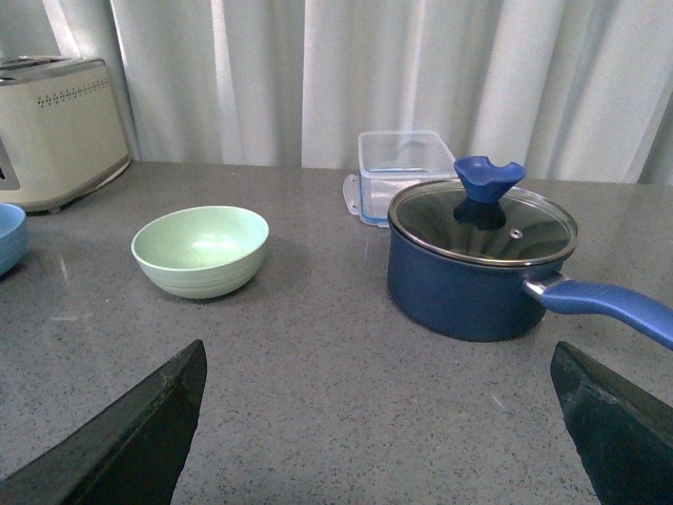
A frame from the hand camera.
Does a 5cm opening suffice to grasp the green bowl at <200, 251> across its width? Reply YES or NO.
NO
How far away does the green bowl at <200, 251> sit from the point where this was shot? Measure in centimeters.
48.3cm
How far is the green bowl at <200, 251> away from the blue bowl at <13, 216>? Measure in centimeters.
21.6cm
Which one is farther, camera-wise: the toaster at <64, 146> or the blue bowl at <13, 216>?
the toaster
